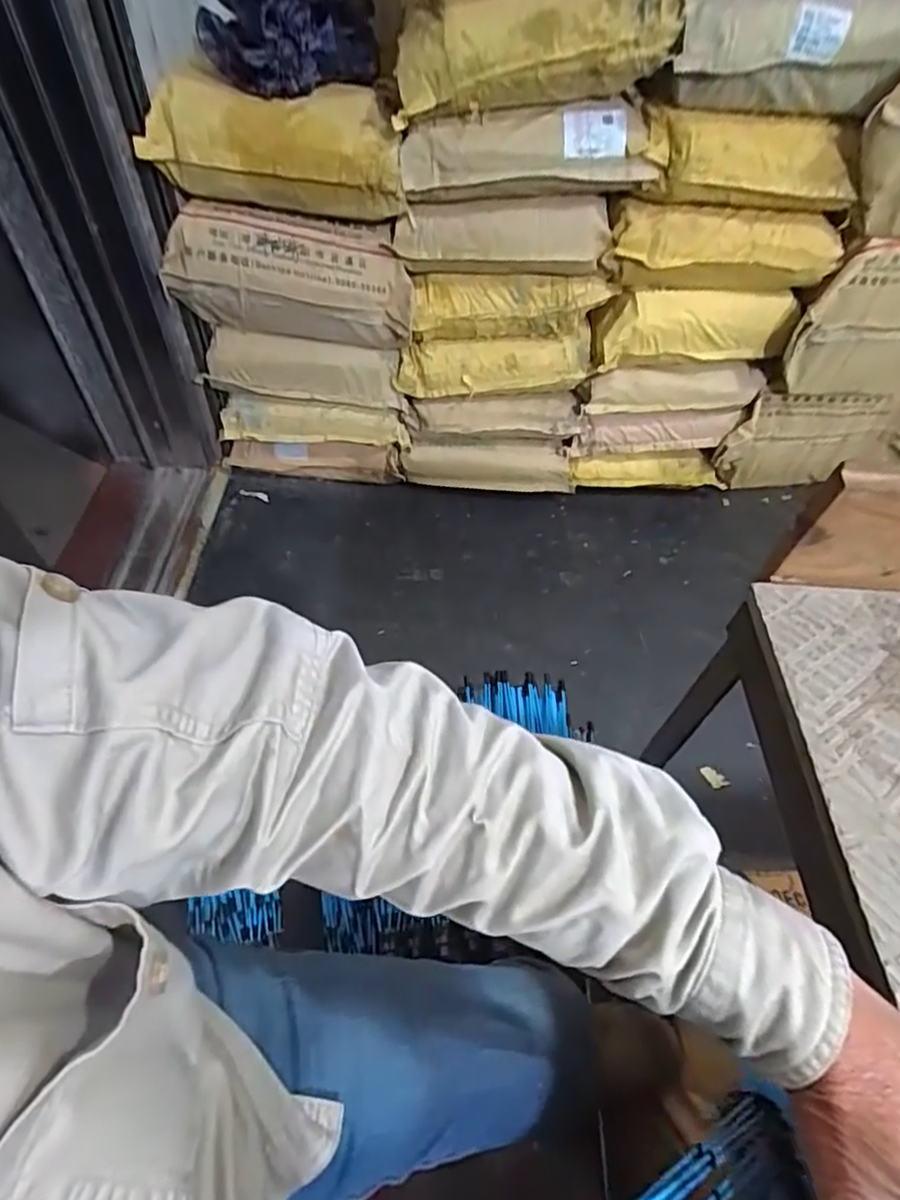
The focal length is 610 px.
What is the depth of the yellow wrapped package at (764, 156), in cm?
104.1
